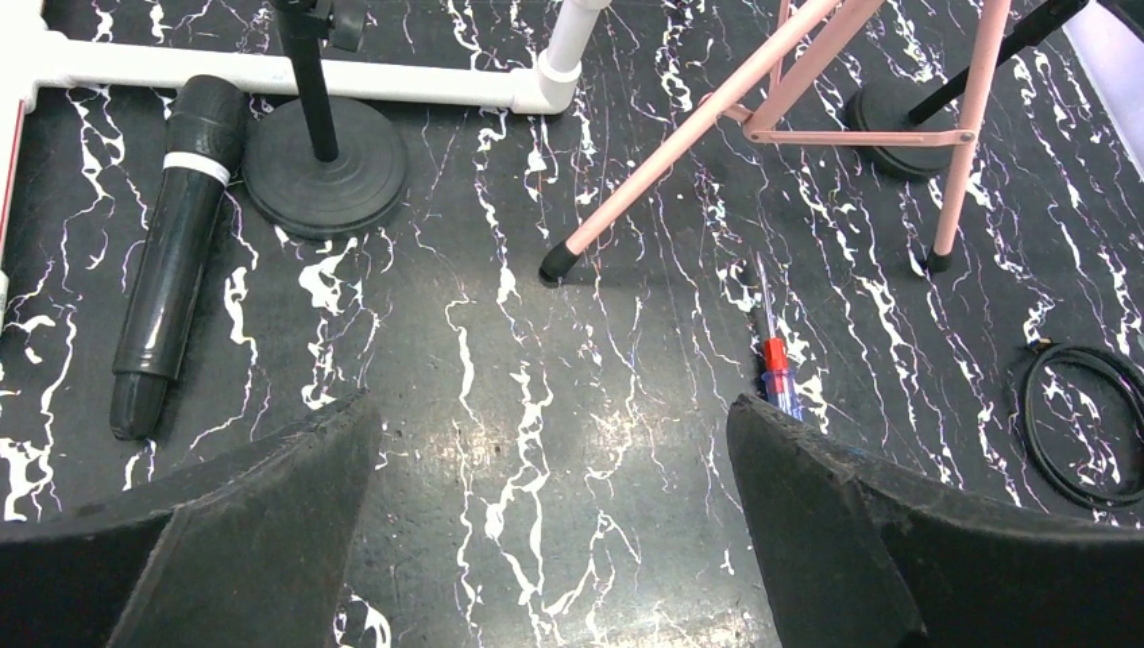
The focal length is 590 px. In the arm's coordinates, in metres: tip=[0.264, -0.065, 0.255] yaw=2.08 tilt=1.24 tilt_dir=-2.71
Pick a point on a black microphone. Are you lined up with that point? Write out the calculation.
Black microphone: pixel (208, 120)
Going straight down, the gripper lands at: (465, 487)
Error right in the picture: about -0.183 m
Error up in the picture: about 0.219 m
Picture right, in the arm's axes = (cos(yaw), sin(yaw)) = (cos(2.08), sin(2.08)) = (-0.487, 0.873)
Picture up, in the arm's axes = (-sin(yaw), cos(yaw)) = (-0.873, -0.487)
Move = error right * picture right + error up * picture up = -0.183 * (-0.487, 0.873) + 0.219 * (-0.873, -0.487) = (-0.102, -0.266) m
Target = tip + move = (0.264, -0.065) + (-0.102, -0.266) = (0.162, -0.331) m
Distance to move = sqrt((-0.102)^2 + (-0.266)^2) = 0.285 m
Lined up (within 0.02 m)? 0.285 >= 0.02, so no
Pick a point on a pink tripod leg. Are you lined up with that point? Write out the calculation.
Pink tripod leg: pixel (688, 135)
Going straight down, the gripper lands at: (465, 487)
Error right in the picture: about 0.112 m
Error up in the picture: about 0.201 m
Picture right, in the arm's axes = (cos(yaw), sin(yaw)) = (cos(2.08), sin(2.08)) = (-0.487, 0.873)
Picture up, in the arm's axes = (-sin(yaw), cos(yaw)) = (-0.873, -0.487)
Move = error right * picture right + error up * picture up = 0.112 * (-0.487, 0.873) + 0.201 * (-0.873, -0.487) = (-0.230, 0.000) m
Target = tip + move = (0.264, -0.065) + (-0.230, 0.000) = (0.034, -0.065) m
Distance to move = sqrt((-0.230)^2 + 0.000^2) = 0.230 m
Lined up (within 0.02 m)? 0.230 >= 0.02, so no
